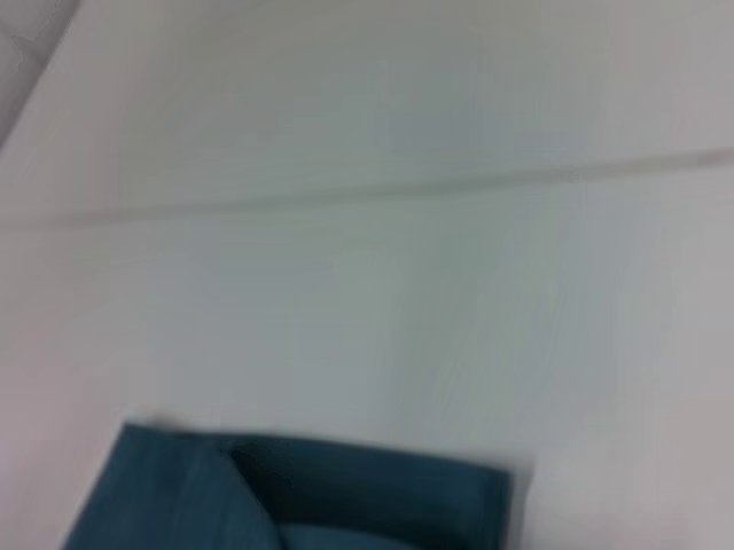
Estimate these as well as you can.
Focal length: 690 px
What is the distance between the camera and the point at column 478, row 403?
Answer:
32.4 cm.
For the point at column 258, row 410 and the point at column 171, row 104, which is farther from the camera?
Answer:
The point at column 171, row 104.
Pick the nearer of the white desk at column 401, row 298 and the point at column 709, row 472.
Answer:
The point at column 709, row 472.
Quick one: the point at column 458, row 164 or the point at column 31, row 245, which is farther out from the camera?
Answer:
The point at column 31, row 245.
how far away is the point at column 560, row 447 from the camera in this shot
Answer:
29.5 cm.
